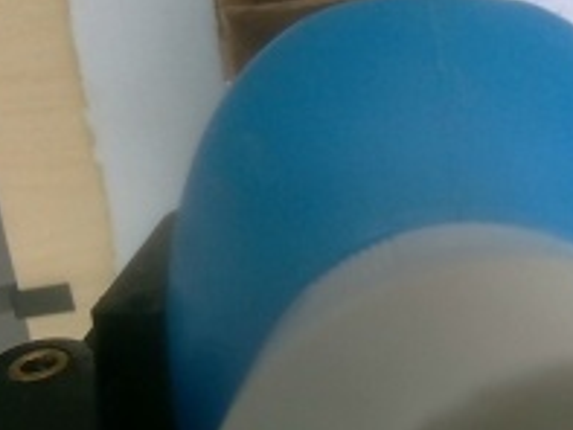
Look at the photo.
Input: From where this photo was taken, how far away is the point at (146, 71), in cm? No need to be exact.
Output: 43 centimeters
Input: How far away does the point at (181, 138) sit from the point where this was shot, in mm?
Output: 430 millimeters
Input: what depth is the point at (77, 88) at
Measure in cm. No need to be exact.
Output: 44 centimeters
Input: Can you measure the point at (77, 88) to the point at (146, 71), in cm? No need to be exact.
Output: 5 centimeters
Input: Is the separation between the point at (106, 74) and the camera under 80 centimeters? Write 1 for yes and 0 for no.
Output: 1
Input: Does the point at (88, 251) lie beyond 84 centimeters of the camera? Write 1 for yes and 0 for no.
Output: 0
